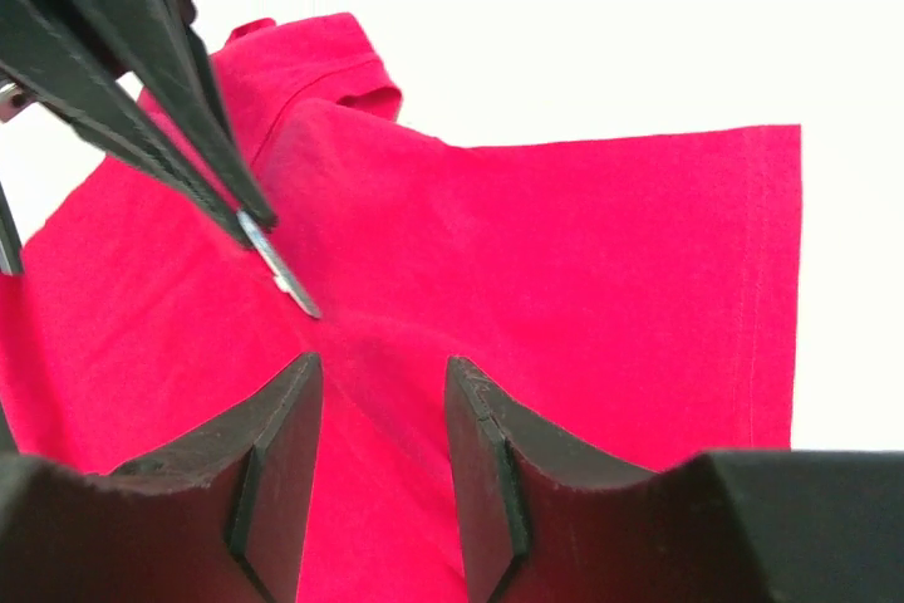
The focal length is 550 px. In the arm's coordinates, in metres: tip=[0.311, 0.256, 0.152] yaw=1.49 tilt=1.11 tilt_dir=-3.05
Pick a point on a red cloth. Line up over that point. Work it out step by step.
Red cloth: at (579, 263)
Going straight down, the gripper lands at: (475, 389)
Error right in the picture ≈ 0.055 m
Error up in the picture ≈ 0.062 m
Picture right, in the arm's axes = (cos(yaw), sin(yaw)) = (cos(1.49), sin(1.49)) = (0.081, 0.997)
Picture up, in the arm's axes = (-sin(yaw), cos(yaw)) = (-0.997, 0.081)
Move = error right × picture right + error up × picture up = 0.055 × (0.081, 0.997) + 0.062 × (-0.997, 0.081) = (-0.057, 0.060) m
New position = tip + move = (0.311, 0.256) + (-0.057, 0.060) = (0.254, 0.316) m
Length of the move = √((-0.057)² + 0.060²) = 0.083 m
Already lined up (within 0.02 m)? 0.083 ≥ 0.02, so no
